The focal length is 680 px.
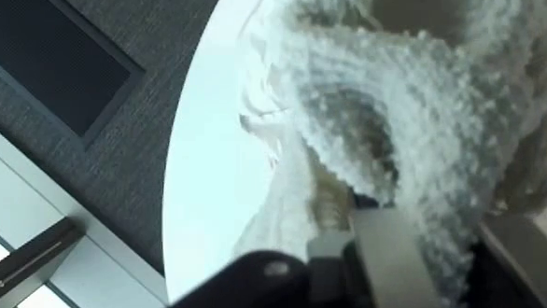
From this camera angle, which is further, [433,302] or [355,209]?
[355,209]

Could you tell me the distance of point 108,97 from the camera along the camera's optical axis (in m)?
1.51

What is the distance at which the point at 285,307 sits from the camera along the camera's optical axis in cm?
11.5

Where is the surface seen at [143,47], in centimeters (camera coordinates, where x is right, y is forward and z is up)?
(-27.8, 146.1, 22.9)

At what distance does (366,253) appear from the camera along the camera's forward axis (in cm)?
12.1

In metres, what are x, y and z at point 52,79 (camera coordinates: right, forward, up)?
(-0.491, 1.527, 0.166)

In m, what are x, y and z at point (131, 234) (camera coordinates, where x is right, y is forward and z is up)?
(-0.325, 1.577, -0.184)

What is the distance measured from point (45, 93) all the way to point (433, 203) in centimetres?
151.4

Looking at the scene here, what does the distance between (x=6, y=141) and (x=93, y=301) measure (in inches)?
16.73

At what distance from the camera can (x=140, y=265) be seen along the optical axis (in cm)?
158.1

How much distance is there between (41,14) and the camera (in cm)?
149.2

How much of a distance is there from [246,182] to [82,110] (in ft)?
3.17

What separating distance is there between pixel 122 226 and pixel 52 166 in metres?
0.21

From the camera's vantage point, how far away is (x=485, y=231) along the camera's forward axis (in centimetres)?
13.2

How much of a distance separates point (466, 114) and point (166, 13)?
1352 millimetres

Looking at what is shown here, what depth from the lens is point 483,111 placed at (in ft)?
0.44

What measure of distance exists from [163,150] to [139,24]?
0.913 ft

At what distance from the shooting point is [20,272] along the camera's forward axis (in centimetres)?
133.8

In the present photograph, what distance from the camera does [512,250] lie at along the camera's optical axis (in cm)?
12.2
